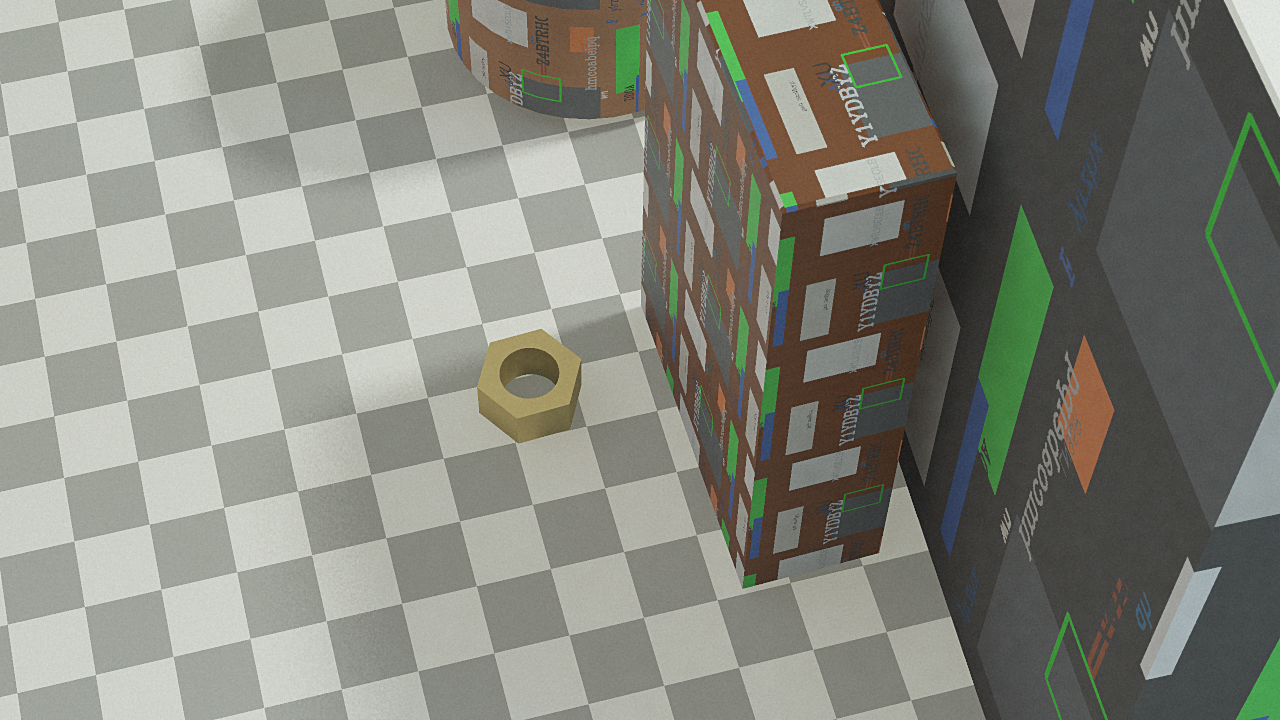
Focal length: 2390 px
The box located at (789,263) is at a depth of 50.5 cm.
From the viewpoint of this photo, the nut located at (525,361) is 66.1 cm away.
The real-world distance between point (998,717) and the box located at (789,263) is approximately 15.5 cm.
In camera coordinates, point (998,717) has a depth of 59.8 cm.
